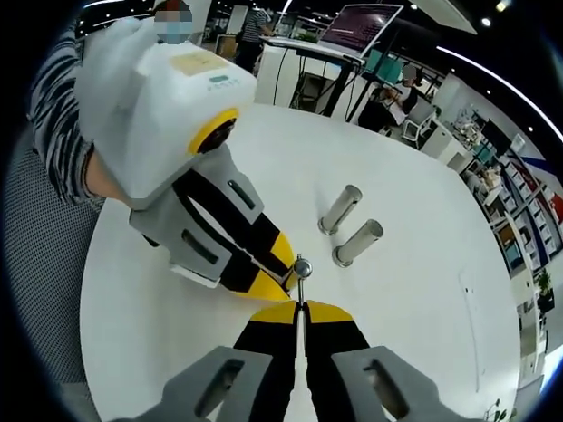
<question>distance from camera to point (410, 255) in inches?</question>
<answer>Approximately 9.1 inches.</answer>
<question>Does point (365, 132) fall at a range of less than 9 inches from the camera? Return a boolean.</question>
<answer>False</answer>
<question>camera to point (377, 250) distance pls
I need it in inches.</question>
<answer>Approximately 8.7 inches.</answer>
<question>how far apart point (347, 285) and point (330, 246)
I need it in inches.</question>
<answer>Approximately 1.9 inches.</answer>
<question>Can you see whether point (330, 246) or point (247, 209) is farther from the camera?</question>
<answer>Point (330, 246).</answer>
